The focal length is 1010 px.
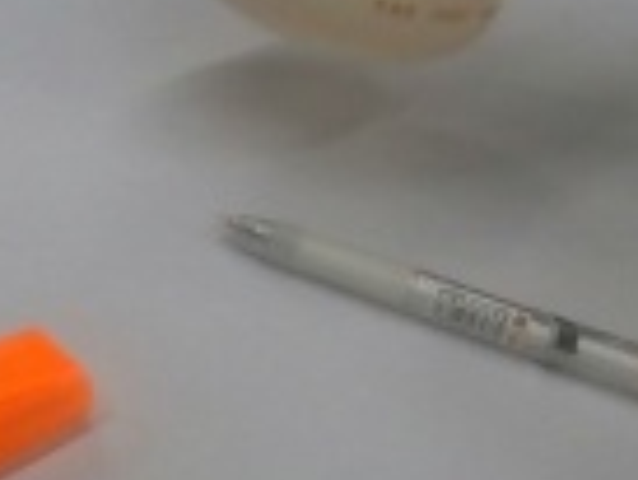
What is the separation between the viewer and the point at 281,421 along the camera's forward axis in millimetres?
223

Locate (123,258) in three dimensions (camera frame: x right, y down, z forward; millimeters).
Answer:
(-51, 5, 261)

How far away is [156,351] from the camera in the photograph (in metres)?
0.234

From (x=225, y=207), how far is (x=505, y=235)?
0.267 ft

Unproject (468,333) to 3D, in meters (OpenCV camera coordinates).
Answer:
(0.037, 0.024, 0.260)

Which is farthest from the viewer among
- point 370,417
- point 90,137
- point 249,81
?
point 249,81

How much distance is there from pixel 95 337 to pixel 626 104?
23.9cm

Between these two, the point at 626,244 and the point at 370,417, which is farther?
the point at 626,244

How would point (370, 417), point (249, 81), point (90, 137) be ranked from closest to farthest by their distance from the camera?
point (370, 417) < point (90, 137) < point (249, 81)

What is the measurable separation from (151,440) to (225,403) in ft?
0.069

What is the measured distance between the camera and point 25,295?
0.795ft

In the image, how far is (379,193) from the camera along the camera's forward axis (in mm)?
311

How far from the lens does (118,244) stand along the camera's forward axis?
0.872 ft

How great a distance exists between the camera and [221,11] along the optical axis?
402 millimetres

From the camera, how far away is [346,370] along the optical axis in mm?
241

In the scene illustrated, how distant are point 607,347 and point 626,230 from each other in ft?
0.245

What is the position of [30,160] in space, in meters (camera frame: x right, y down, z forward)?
(-0.085, -0.023, 0.292)

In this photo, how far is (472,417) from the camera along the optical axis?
0.774 feet

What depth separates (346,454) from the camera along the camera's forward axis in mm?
218

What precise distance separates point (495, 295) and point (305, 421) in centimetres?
7.7

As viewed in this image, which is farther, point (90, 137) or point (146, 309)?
point (90, 137)

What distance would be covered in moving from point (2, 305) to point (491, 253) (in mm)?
137
